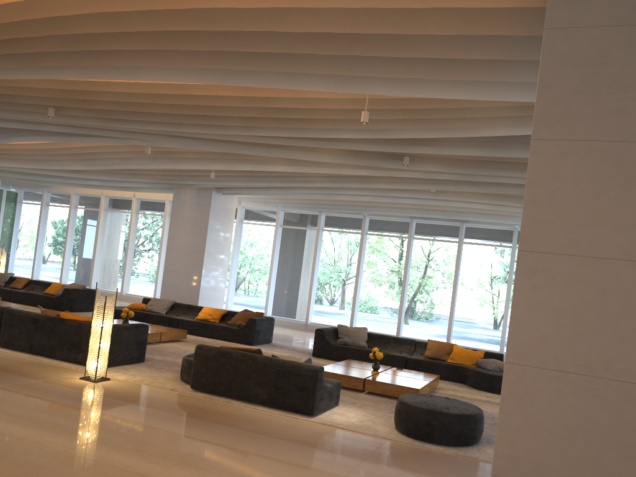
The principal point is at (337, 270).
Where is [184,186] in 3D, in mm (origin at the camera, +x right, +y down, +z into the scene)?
(-4014, -2196, 14457)

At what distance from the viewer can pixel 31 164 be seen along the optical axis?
47.3 feet

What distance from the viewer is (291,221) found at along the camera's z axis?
1675cm

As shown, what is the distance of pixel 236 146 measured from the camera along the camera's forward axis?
9.03 meters

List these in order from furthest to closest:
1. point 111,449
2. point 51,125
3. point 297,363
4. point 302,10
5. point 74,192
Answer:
point 74,192 → point 51,125 → point 297,363 → point 302,10 → point 111,449

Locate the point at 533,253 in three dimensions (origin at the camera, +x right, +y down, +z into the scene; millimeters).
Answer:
(1083, -91, 3032)

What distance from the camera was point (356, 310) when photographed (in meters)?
15.8

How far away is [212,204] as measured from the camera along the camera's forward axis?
48.3 ft

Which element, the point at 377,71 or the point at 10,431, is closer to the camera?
the point at 10,431

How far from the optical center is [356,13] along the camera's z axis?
15.8 feet

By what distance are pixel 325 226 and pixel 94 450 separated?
12.4 metres

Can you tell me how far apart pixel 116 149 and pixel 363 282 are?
739 cm

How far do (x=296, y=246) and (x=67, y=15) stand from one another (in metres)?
11.3

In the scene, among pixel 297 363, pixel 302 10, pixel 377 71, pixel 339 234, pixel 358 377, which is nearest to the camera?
pixel 302 10

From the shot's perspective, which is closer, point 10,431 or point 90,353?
point 10,431

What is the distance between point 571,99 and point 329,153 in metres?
6.09

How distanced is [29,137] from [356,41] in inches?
326

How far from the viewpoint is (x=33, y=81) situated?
8050mm

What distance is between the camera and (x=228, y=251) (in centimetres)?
1572

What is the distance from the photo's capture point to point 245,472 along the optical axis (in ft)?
14.2

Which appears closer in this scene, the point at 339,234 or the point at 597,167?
the point at 597,167

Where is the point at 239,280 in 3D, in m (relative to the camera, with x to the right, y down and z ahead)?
(-3.06, 0.32, 17.26)

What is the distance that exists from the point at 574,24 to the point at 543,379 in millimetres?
1949
